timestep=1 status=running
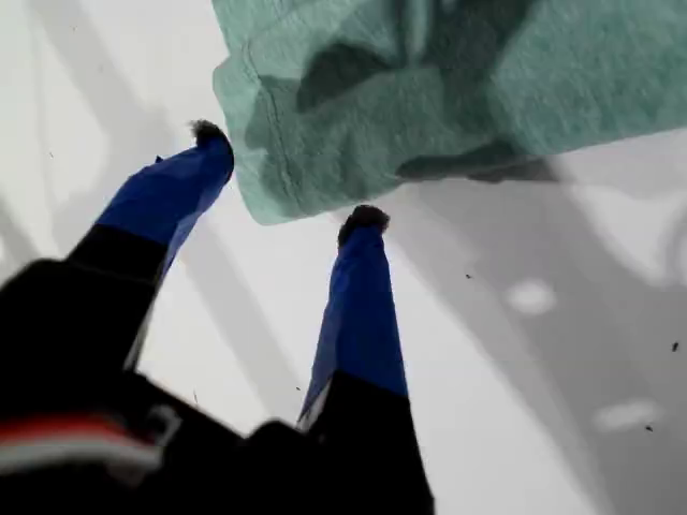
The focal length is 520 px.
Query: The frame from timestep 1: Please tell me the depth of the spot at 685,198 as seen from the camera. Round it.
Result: Its depth is about 13 cm.
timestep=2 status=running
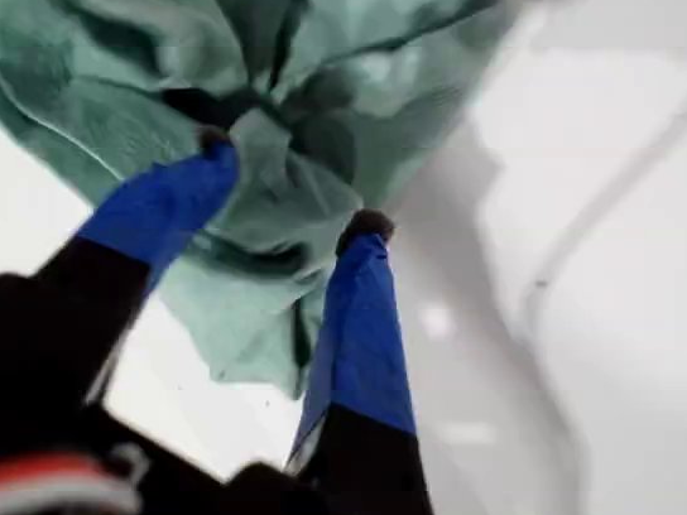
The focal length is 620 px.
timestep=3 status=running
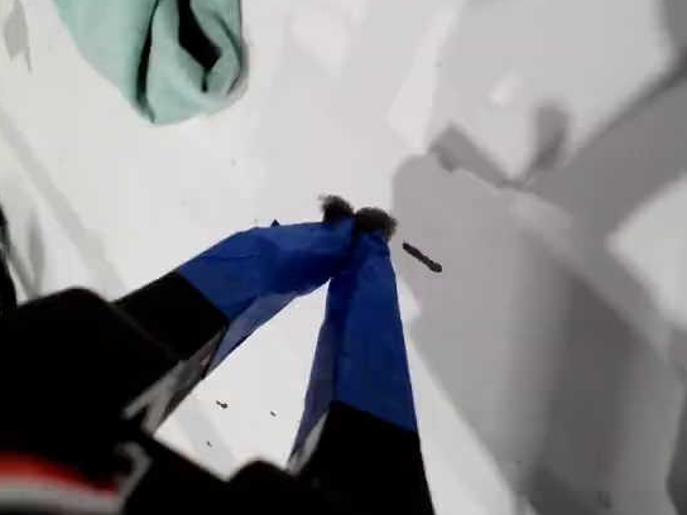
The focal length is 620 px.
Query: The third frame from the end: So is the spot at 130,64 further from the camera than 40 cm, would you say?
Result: Nope.
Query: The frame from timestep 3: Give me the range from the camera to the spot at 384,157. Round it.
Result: Maybe 20 cm.
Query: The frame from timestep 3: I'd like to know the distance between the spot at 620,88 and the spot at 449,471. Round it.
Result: Roughly 12 cm in a straight line.
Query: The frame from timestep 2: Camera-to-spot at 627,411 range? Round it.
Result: Roughly 24 cm.
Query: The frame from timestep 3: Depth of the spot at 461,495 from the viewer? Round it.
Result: Close to 19 cm.
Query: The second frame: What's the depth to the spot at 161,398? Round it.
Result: 33 cm from the camera.
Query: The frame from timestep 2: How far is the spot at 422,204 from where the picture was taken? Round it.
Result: Approximately 25 cm.
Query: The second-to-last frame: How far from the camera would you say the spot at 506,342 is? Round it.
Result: It's 25 cm away.
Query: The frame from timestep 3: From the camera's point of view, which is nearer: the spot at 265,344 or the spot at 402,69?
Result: The spot at 402,69 is the nearer one.
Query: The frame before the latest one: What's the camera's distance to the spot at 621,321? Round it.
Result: It's 23 cm away.
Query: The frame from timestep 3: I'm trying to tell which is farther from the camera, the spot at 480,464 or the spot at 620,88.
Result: The spot at 480,464, by depth.
